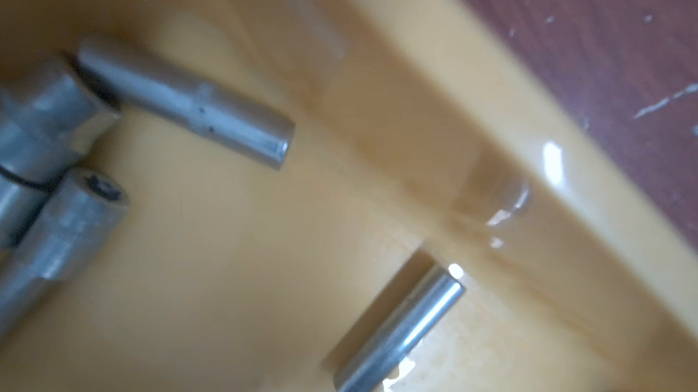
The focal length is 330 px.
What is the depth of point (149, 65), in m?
0.077
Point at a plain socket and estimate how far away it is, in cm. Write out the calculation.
Position in the image: (399, 338)
Edge pixels: (382, 323), (412, 348)
Apparent span = √((412 - 382)² + (348 - 323)²) = 39 px
Real span ≈ 1.2 cm
Distance = focal length × real span / apparent span = 330 × 1.2 / 39 = 10.2 cm
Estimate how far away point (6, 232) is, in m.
0.082
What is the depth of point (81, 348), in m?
0.105
